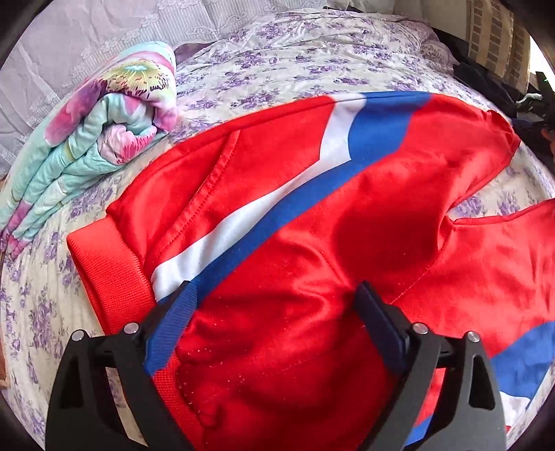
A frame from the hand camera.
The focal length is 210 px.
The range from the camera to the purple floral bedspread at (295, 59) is 35 cm.
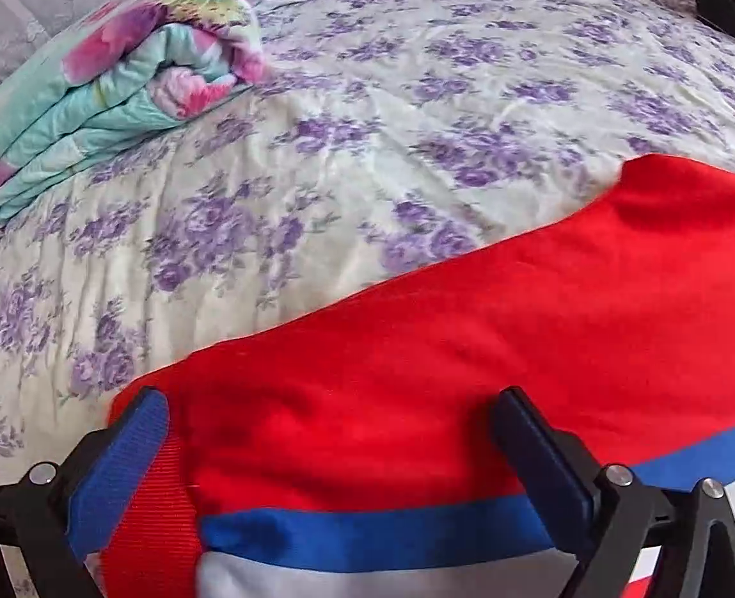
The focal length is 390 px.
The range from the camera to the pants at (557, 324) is 12 cm.
